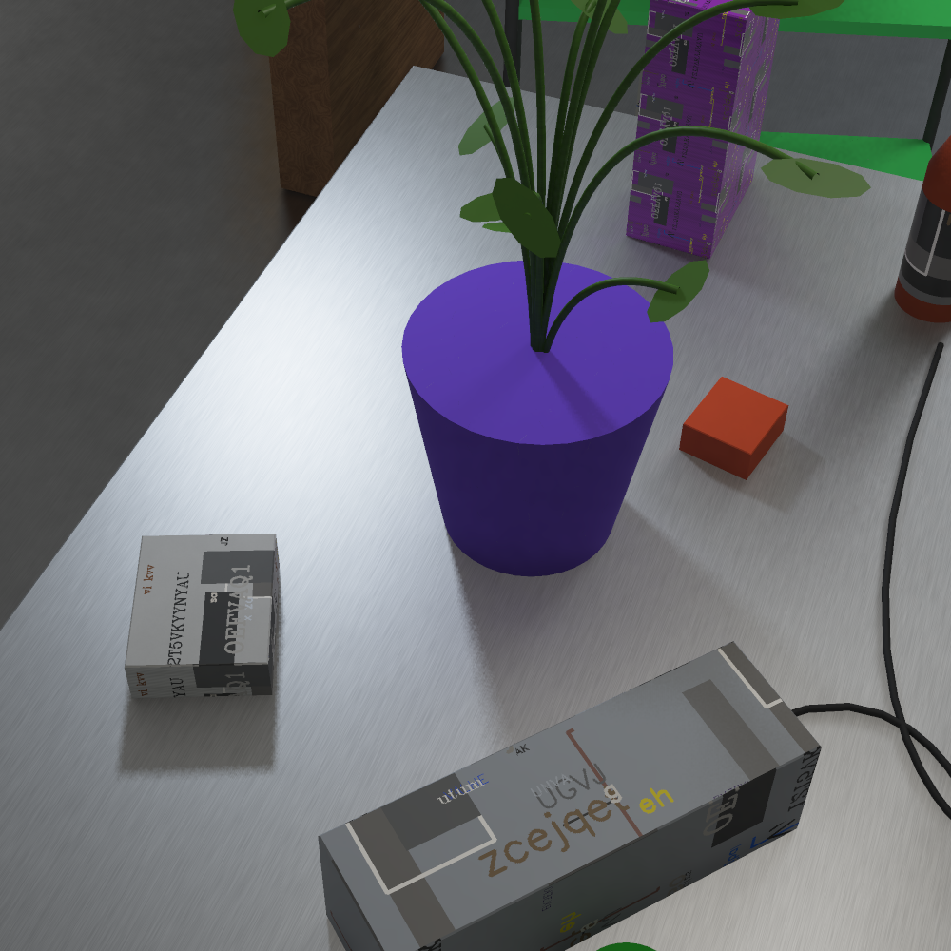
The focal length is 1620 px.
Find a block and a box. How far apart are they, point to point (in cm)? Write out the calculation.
Block: at (733, 427), depth ~ 94.2 cm
Box: at (203, 616), depth ~ 83.5 cm
Offset in the image plane ~ 30.6 cm
Depth offset = 94.2 - 83.5 = 10.7 cm
Distance = sqrt(offset in the image plane**2 + depth offset**2) = sqrt(30.6**2 + 10.7**2) = 32.4 cm
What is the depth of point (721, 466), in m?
0.95
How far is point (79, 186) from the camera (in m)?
2.23
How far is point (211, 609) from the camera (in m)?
0.84
